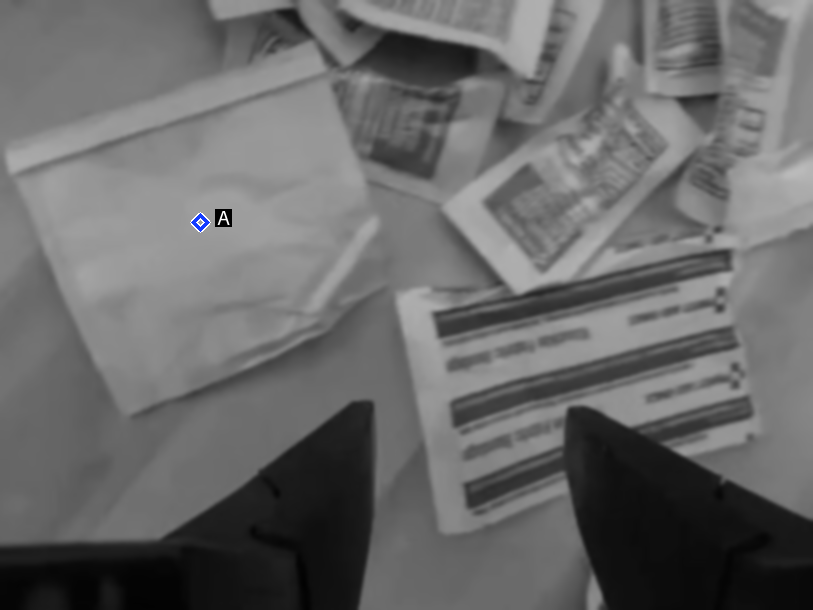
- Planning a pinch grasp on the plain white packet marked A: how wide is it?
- ~69 mm
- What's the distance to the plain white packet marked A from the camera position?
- ~126 mm
